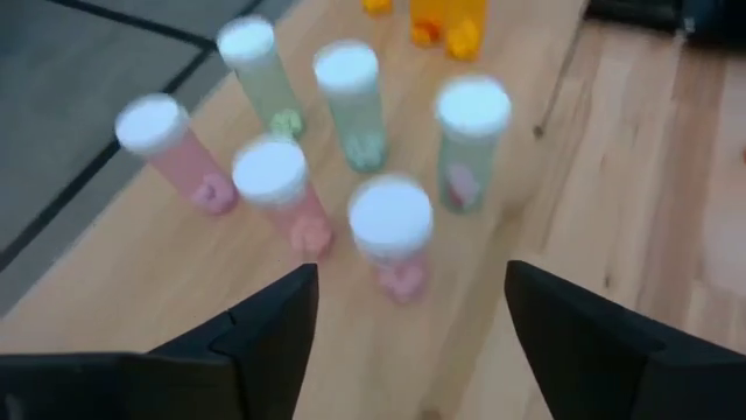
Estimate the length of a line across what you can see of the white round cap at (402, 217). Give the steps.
Actual size ~ 2.6 cm
Edge pixels: (349, 217), (433, 217)
Size in the image = 433 - 349 = 84 px
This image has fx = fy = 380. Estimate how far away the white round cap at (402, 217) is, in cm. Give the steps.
Distance from the camera = focal length * actual size / size in the image = 380 * 2.6 / 84 = 11.8 cm
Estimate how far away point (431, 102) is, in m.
0.222
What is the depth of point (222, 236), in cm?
19.2
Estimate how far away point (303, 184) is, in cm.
13.2
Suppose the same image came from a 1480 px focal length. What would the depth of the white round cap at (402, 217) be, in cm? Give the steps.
Distance from the camera = focal length * actual size / size in the image = 1480 * 2.6 / 84 = 45.8 cm
